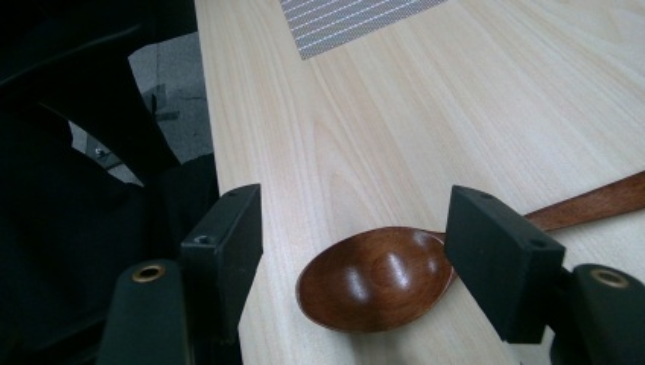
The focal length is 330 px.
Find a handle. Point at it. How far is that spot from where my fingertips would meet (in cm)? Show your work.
Where the fingertips would meet: pixel (348, 201), depth: about 11.2 cm
Handle: pixel (615, 199), depth: about 13.5 cm
Forward = object depth - fingertip depth = 13.5 - 11.2 = 2.3 cm
Right of the fingertips: about 11.2 cm
Down from the fingertips: about 0.1 cm
Distance = sqrt(forward^2 + right^2 + down^2) = sqrt(2.3^2 + 11.2^2 + 0.1^2) = 11.4 cm
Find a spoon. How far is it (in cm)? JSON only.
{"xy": [378, 279], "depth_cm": 14.8}
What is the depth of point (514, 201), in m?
0.151
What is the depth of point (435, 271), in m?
0.137
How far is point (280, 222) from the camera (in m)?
0.178
